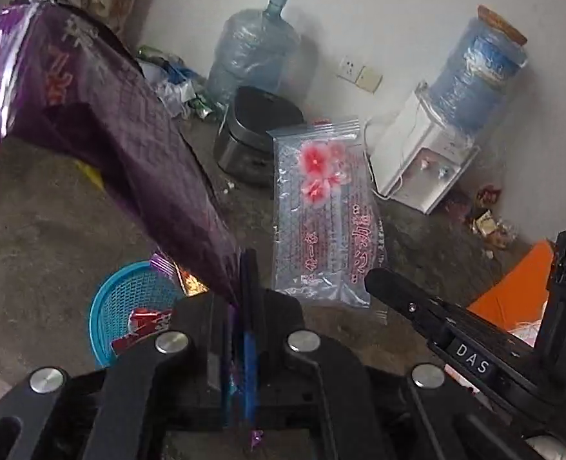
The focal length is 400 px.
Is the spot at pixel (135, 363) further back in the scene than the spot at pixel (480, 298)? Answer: No.
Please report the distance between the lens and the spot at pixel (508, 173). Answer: 1657 millimeters.
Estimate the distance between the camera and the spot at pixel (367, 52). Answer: 1383 millimeters.
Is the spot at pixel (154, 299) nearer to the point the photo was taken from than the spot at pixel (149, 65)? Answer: Yes.
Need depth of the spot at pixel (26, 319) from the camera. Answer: 636 millimeters.
